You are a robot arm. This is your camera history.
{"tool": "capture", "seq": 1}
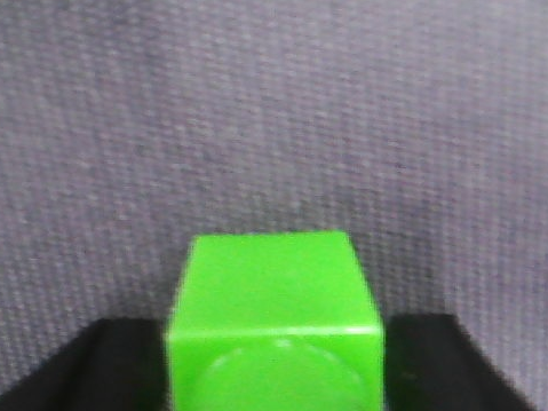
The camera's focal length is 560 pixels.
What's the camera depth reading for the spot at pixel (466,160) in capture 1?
Roughly 10.6cm from the viewpoint.

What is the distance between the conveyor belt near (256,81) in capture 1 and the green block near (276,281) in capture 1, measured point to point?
Looks like 3.5cm.

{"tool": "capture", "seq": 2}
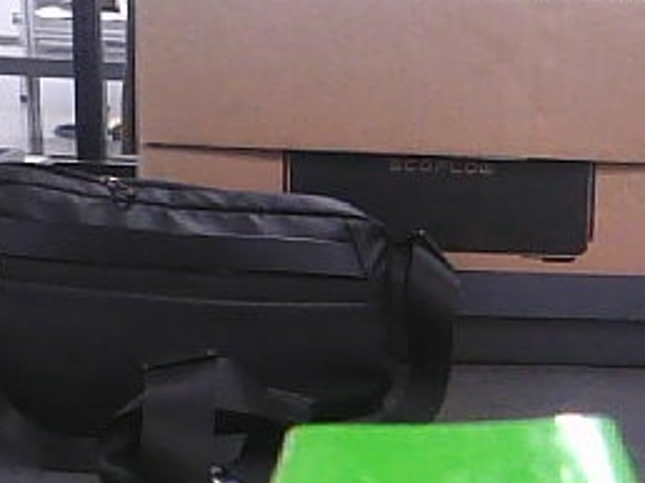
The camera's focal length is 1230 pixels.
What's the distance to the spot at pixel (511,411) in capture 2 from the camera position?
Estimated at 84.7cm.

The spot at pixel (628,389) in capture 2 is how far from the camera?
Looks like 89.0cm.

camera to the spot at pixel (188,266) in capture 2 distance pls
78.8cm.

